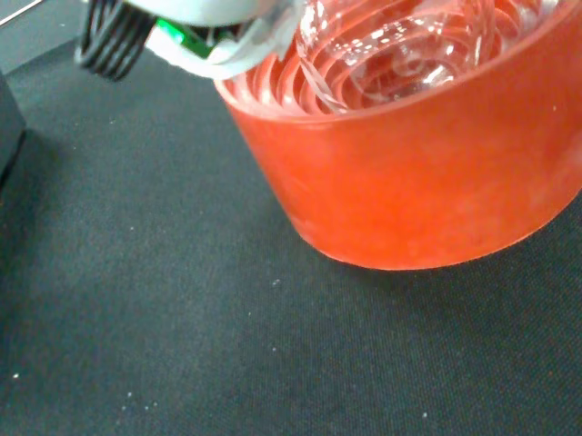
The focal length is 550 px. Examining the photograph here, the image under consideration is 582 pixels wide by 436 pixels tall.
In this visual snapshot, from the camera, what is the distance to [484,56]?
0.137 m

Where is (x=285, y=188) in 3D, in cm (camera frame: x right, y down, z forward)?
(-0.2, -0.8, 14.1)

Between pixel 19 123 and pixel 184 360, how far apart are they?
0.671ft

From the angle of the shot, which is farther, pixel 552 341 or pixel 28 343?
pixel 28 343

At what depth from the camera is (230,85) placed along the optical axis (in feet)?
0.464

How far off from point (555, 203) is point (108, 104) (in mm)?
222

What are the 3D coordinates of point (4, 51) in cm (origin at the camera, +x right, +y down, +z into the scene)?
(-22.1, -12.8, 42.8)

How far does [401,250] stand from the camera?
13.4 cm

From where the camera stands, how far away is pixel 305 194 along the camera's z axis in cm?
13.5

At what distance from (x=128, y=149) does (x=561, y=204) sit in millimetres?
175

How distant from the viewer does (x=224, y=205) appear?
18.8 centimetres

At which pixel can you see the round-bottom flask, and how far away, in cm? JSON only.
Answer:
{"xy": [401, 54], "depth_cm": 14.6}

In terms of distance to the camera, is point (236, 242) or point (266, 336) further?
point (236, 242)

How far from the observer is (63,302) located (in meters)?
0.185

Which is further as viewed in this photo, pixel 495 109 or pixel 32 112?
pixel 32 112

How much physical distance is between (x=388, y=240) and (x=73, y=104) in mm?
229

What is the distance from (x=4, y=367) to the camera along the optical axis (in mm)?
173

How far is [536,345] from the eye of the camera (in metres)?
0.115
